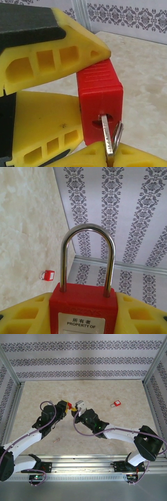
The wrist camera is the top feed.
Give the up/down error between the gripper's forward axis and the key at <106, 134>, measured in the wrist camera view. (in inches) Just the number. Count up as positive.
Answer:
0.5
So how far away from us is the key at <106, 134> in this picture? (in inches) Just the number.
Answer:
3.4
